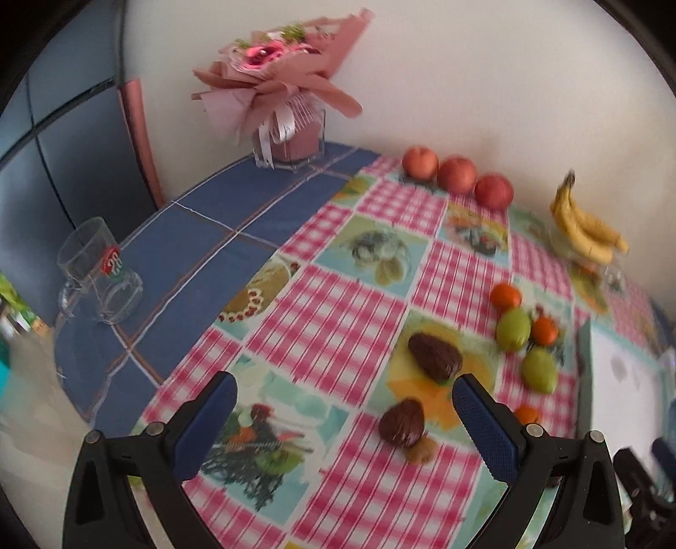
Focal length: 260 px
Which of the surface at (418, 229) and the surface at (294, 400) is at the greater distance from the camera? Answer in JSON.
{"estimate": "surface at (418, 229)"}
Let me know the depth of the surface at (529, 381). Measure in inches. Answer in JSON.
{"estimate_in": 8.0}
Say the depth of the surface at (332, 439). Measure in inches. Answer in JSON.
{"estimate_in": 7.4}
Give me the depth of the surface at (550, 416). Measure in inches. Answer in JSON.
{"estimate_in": 7.4}
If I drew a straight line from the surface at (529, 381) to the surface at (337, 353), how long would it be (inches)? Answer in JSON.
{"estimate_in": 7.9}
